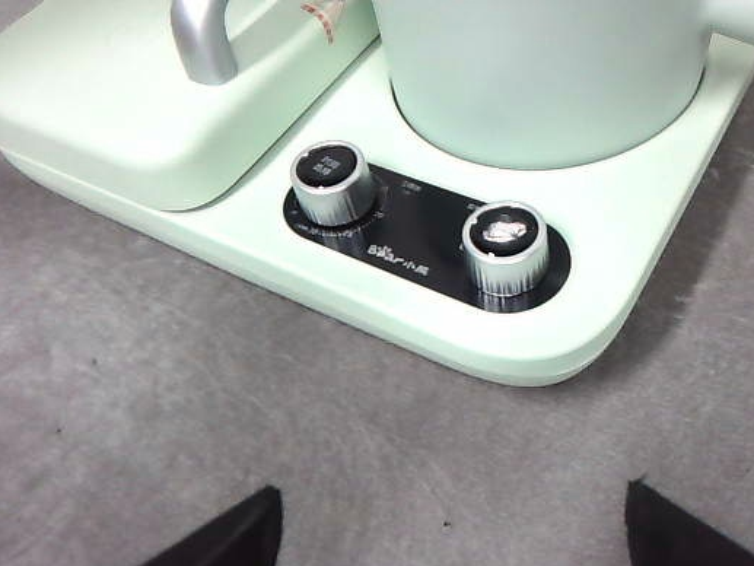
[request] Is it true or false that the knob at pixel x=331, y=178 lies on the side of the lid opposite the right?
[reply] false
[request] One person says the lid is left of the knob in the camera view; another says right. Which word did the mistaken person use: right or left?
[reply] right
